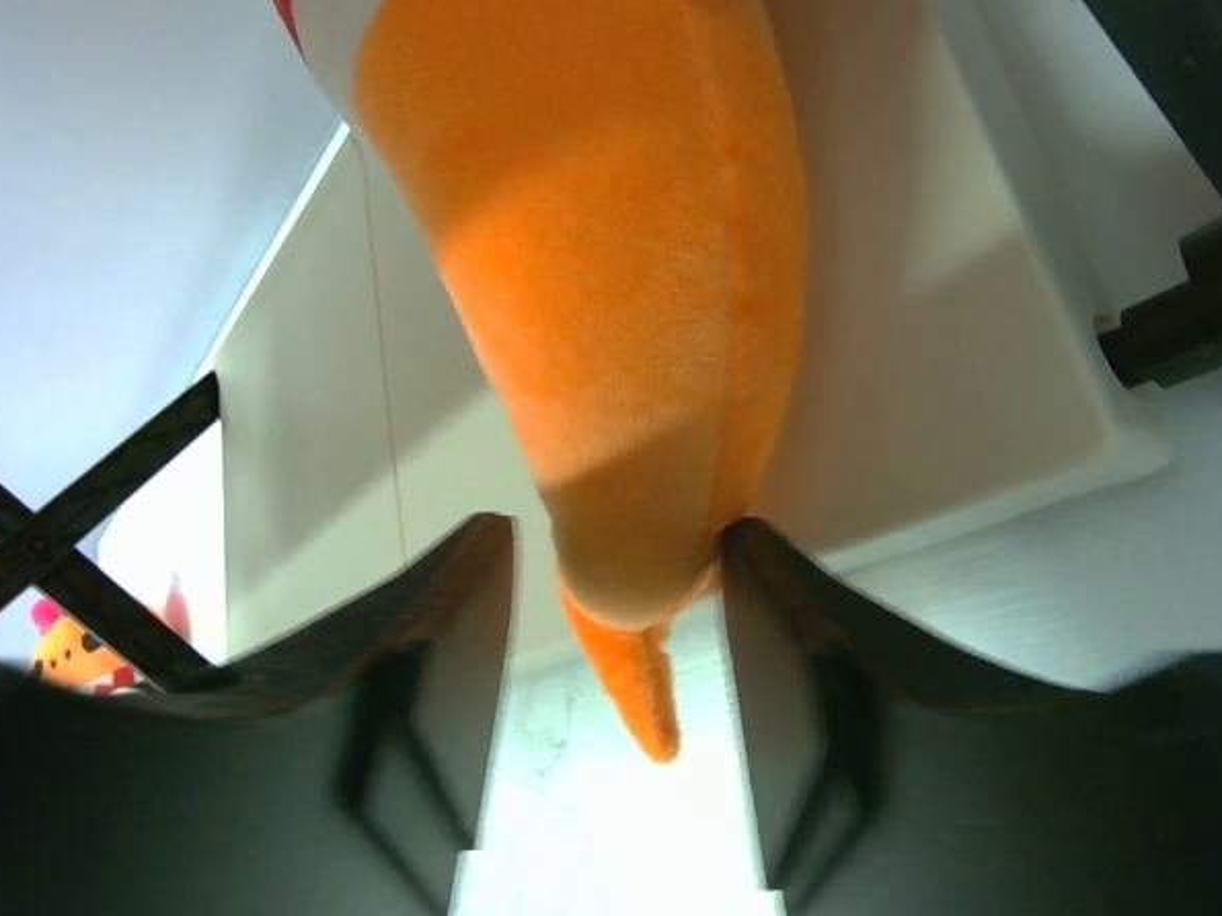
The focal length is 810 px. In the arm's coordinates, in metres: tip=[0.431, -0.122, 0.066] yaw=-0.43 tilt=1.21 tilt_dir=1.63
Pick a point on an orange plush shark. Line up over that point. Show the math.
Orange plush shark: pixel (565, 93)
Where the gripper would land: (606, 522)
Gap right in the picture: about 0.028 m (as if seen from straight overhead; perspective puts the point's pixel left of the landing spot)
Gap up in the picture: about 0.062 m
Picture right, in the arm's axes = (cos(yaw), sin(yaw)) = (cos(-0.43), sin(-0.43)) = (0.909, -0.417)
Picture up, in the arm's axes = (-sin(yaw), cos(yaw)) = (0.417, 0.909)
Move = gap right * picture right + gap up * picture up = 0.028 * (0.909, -0.417) + 0.062 * (0.417, 0.909) = (0.051, 0.045) m
Goal = tip + move = (0.431, -0.122) + (0.051, 0.045) = (0.482, -0.077) m
Distance to move = sqrt(0.051^2 + 0.045^2) = 0.068 m
Lined up before moving (within 0.02 m)? 0.068 >= 0.02, so no
